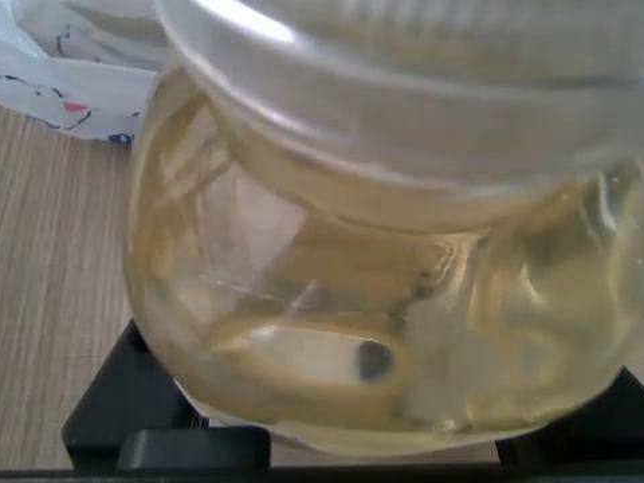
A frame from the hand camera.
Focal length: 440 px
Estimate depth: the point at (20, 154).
around 26.2 centimeters
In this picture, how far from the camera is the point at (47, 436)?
around 19.9 centimeters
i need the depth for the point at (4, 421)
around 19.4 centimeters
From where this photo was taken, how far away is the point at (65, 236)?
around 25.1 centimeters
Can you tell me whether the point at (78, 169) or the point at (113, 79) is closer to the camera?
the point at (113, 79)
